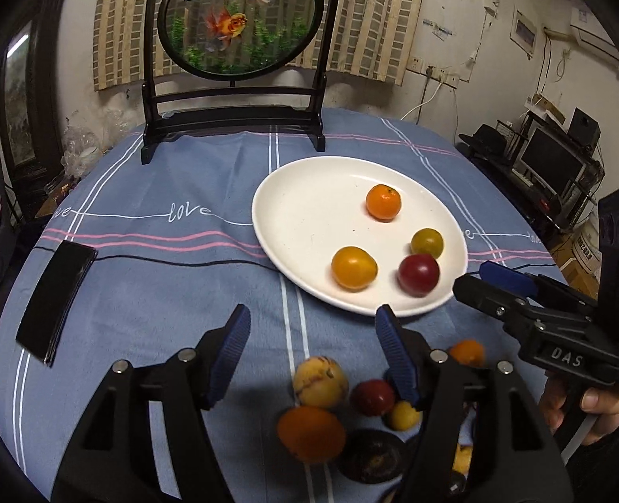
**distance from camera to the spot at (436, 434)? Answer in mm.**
42 mm

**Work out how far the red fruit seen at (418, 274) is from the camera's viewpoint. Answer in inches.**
7.9 in

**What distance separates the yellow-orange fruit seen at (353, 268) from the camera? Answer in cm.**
20.2 cm

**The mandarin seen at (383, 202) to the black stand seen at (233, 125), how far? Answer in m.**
0.337 m

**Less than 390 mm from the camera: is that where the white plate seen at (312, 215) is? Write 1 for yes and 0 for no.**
1

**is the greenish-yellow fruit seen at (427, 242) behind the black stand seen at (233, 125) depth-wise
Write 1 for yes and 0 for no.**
0

